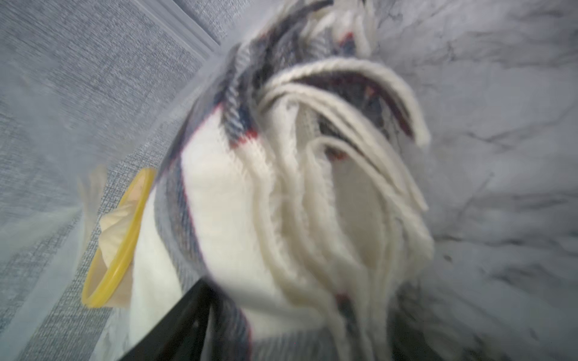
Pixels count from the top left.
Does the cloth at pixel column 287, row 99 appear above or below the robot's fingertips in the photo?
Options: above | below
above
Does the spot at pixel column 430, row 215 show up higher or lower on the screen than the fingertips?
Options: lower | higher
higher
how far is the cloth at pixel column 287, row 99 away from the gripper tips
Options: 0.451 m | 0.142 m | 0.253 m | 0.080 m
0.080 m
